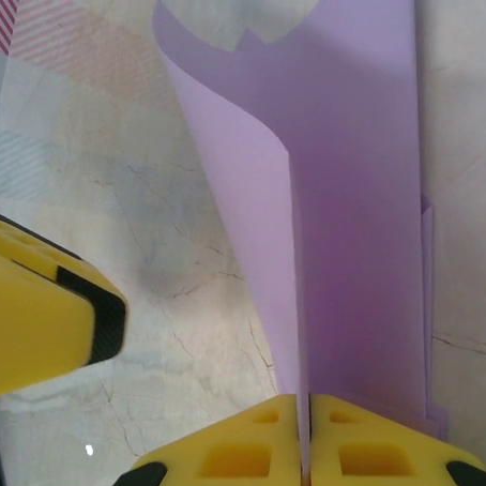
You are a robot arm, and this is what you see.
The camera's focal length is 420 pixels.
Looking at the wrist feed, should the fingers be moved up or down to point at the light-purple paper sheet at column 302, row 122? Up.
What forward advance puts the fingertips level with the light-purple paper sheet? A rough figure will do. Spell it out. Fifty millimetres.
